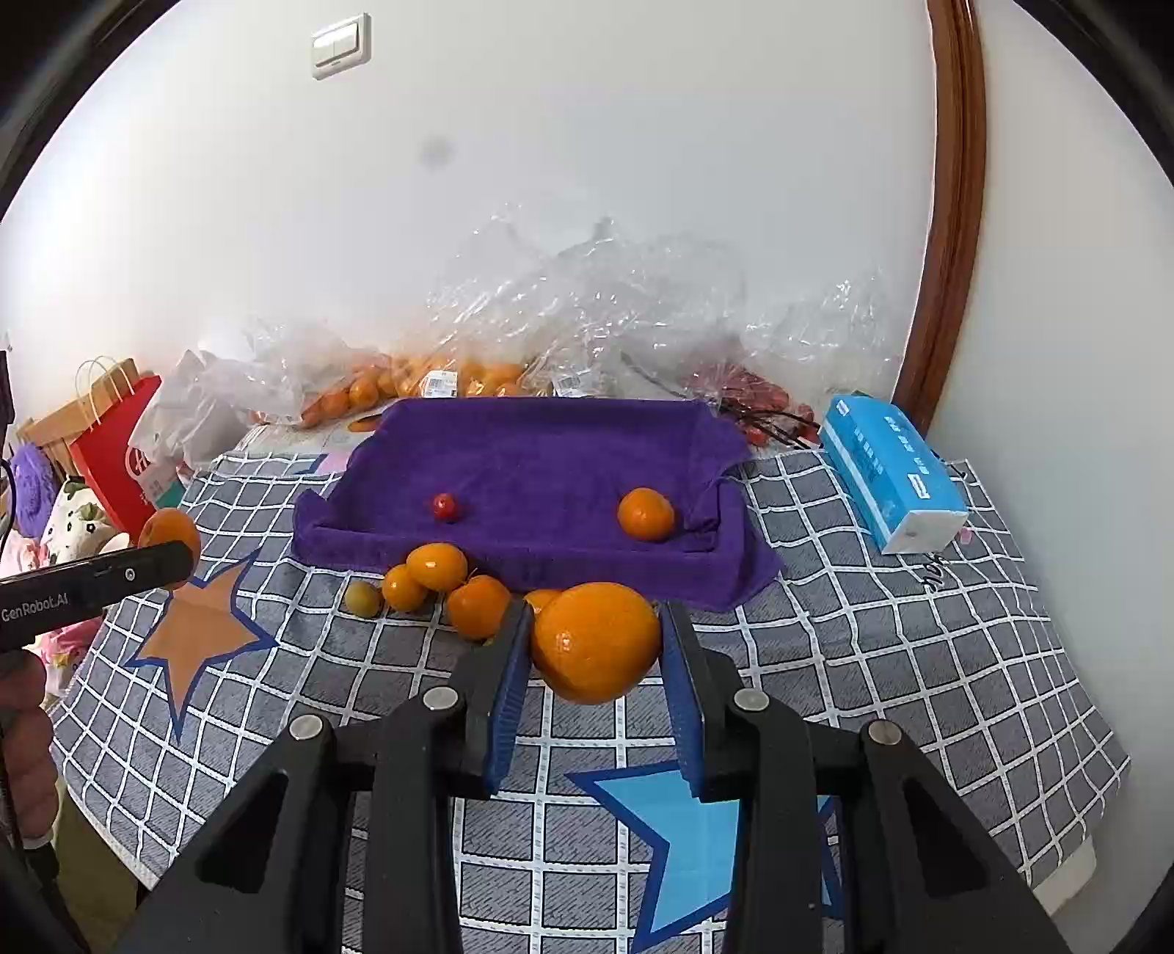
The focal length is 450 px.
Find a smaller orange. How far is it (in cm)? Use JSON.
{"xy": [646, 514], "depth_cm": 33.0}
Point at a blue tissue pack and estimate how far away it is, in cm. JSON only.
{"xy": [910, 505], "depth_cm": 28.8}
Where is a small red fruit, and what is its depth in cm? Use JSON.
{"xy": [446, 511], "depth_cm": 35.3}
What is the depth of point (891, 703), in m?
0.224
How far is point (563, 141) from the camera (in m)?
0.399
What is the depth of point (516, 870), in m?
0.169
